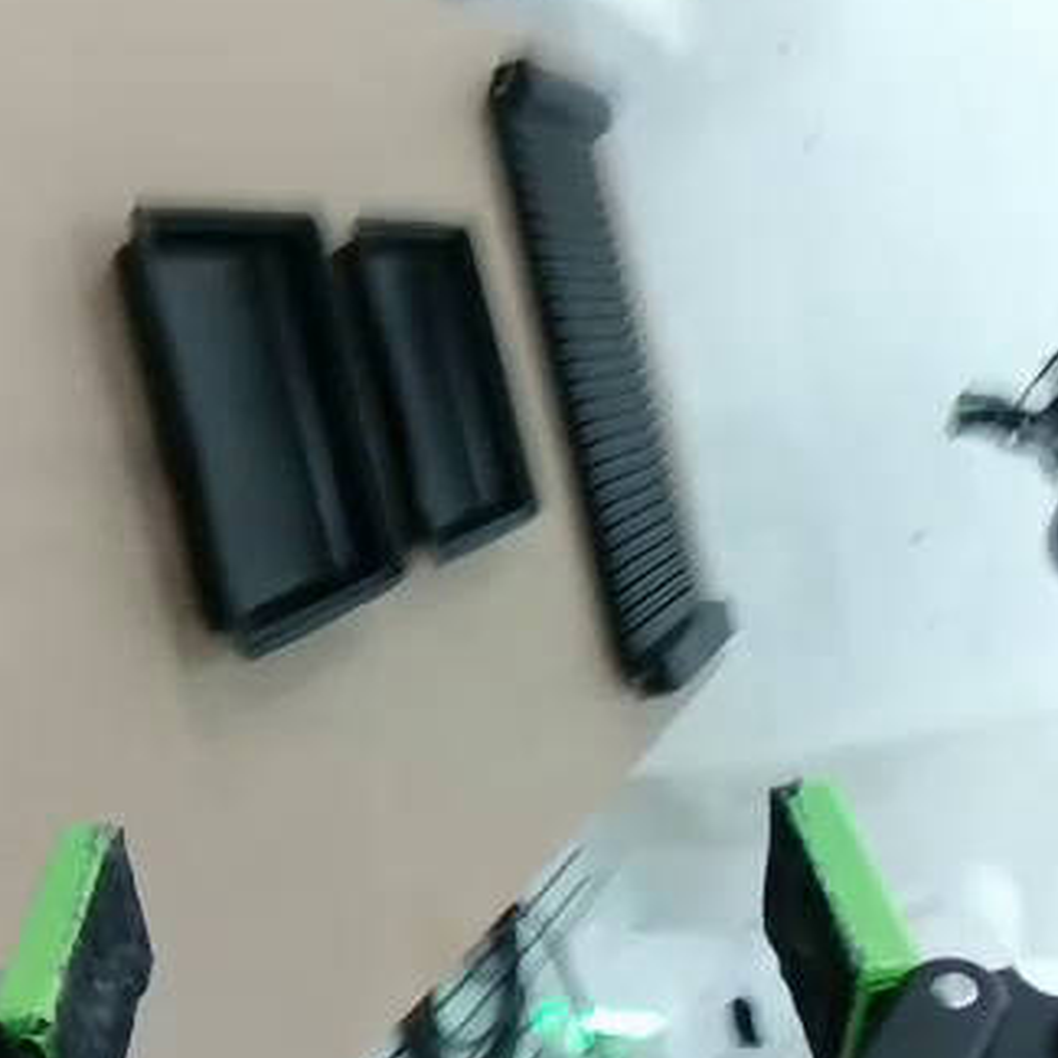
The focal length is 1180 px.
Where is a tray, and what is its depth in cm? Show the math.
Position in the image: (233, 302)
Endpoints: (207, 210), (313, 627)
Apparent size = √((313 − 207)² + (627 − 210)²) = 430 px
Real size ≈ 19.0 cm
Distance = focal length × real size ÷ apparent size = 1180 × 19.0 ÷ 430 = 52.1 cm
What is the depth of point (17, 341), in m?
0.425
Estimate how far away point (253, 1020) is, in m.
0.453
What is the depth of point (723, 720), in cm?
207.4
